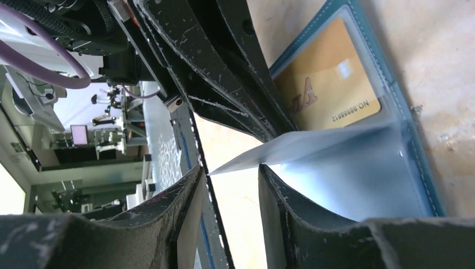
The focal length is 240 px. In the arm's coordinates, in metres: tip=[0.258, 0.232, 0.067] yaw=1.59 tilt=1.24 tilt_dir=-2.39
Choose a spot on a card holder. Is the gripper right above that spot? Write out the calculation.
Card holder: at (352, 162)
Going straight down, the gripper lands at: (294, 162)
Error right in the image ~ 0.046 m
Error up in the image ~ 0.008 m
Image right, in the arm's axes = (cos(yaw), sin(yaw)) = (cos(1.59), sin(1.59)) = (-0.019, 1.000)
Image up, in the arm's axes = (-sin(yaw), cos(yaw)) = (-1.000, -0.019)
Move = error right * image right + error up * image up = 0.046 * (-0.019, 1.000) + 0.008 * (-1.000, -0.019) = (-0.009, 0.046) m
Target = tip + move = (0.258, 0.232) + (-0.009, 0.046) = (0.249, 0.278) m
Length of the move = sqrt((-0.009)**2 + 0.046**2) = 0.047 m
Lined up (within 0.02 m)? 0.047 >= 0.02, so no
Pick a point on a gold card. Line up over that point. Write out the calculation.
Gold card: at (324, 86)
Going straight down, the gripper lands at: (294, 162)
Error right in the image ~ 0.027 m
Error up in the image ~ 0.050 m
Image right, in the arm's axes = (cos(yaw), sin(yaw)) = (cos(1.59), sin(1.59)) = (-0.019, 1.000)
Image up, in the arm's axes = (-sin(yaw), cos(yaw)) = (-1.000, -0.019)
Move = error right * image right + error up * image up = 0.027 * (-0.019, 1.000) + 0.050 * (-1.000, -0.019) = (-0.051, 0.026) m
Target = tip + move = (0.258, 0.232) + (-0.051, 0.026) = (0.207, 0.258) m
Length of the move = sqrt((-0.051)**2 + 0.026**2) = 0.057 m
Already lined up (within 0.02 m)? 0.057 >= 0.02, so no
